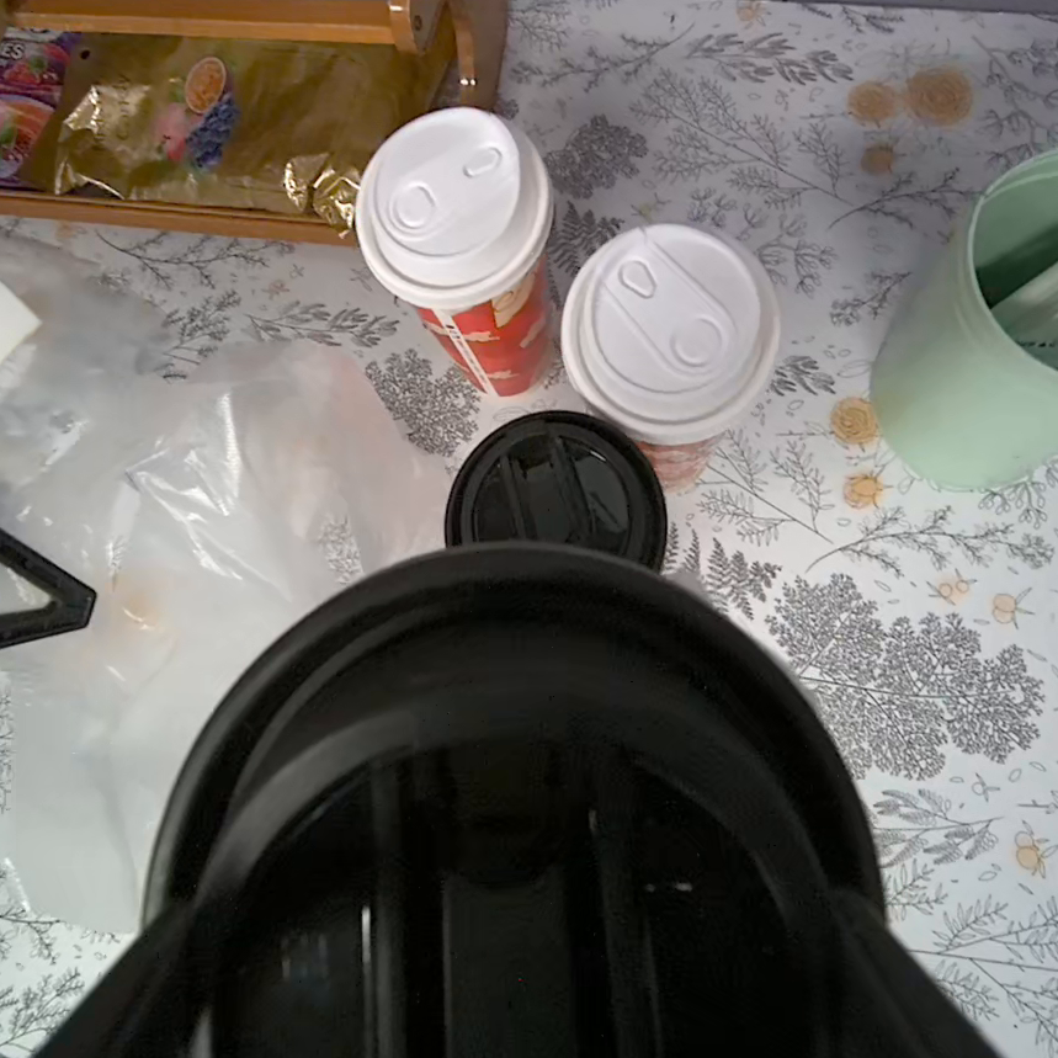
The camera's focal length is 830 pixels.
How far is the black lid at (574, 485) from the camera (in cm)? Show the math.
Real span ≈ 8.1 cm
Opposite edges: (457, 472), (663, 496)
Span in pixels = √((663 − 457)² + (496 − 472)²) = 207 px
Depth = focal length × real span ÷ span in pixels = 830 × 8.1 ÷ 207 = 32.5 cm
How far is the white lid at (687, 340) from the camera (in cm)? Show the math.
Real span ≈ 8.7 cm
Opposite edges: (582, 268), (763, 393)
Span in pixels = √((763 − 582)² + (393 − 268)²) = 220 px
Depth = focal length × real span ÷ span in pixels = 830 × 8.7 ÷ 220 = 32.8 cm
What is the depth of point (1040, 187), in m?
0.377
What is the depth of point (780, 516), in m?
0.484
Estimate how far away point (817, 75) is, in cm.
55.1
